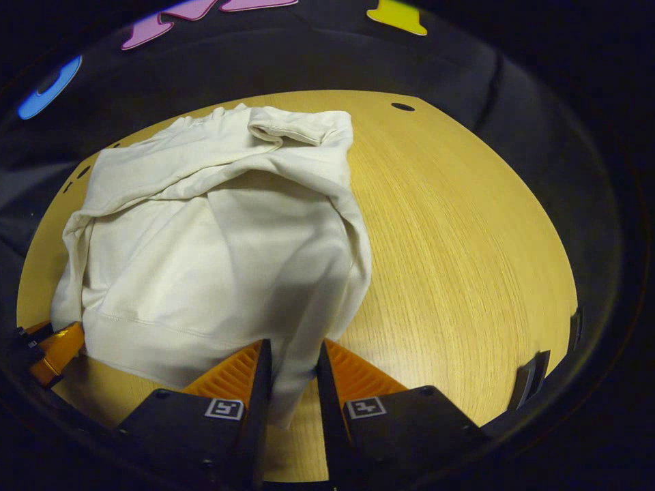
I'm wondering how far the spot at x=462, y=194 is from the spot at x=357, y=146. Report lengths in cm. 16.0 cm.
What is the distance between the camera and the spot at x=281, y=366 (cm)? 12.1 cm.
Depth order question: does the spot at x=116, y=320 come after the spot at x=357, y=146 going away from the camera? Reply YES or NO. NO.
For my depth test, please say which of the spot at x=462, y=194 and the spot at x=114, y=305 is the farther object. The spot at x=462, y=194.
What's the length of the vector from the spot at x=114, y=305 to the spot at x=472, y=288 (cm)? 33.0 cm.
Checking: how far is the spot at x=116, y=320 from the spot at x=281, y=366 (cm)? 15.4 cm.
